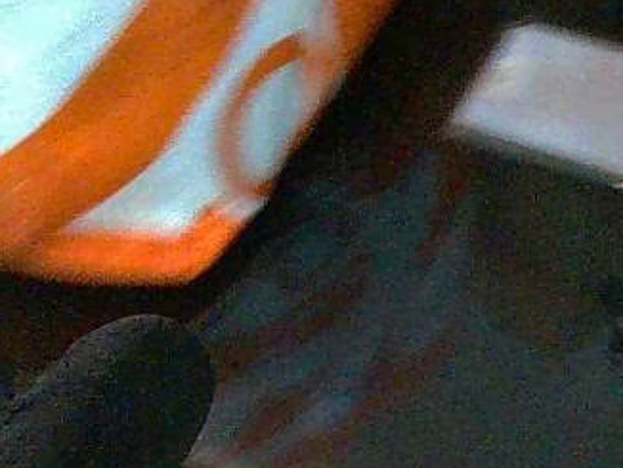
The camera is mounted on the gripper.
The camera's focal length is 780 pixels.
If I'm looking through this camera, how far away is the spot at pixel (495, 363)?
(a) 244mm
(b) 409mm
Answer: a
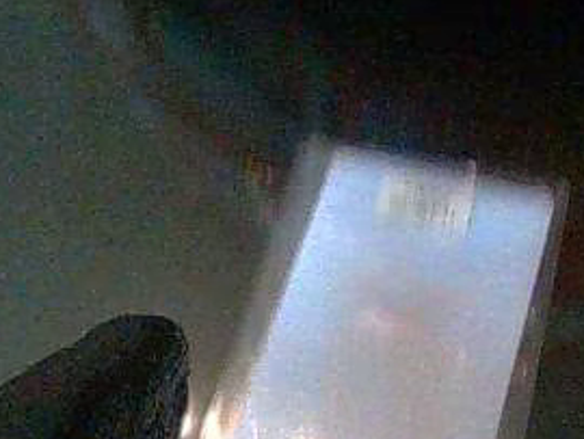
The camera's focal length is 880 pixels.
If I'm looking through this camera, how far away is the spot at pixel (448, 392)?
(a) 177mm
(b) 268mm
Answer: a
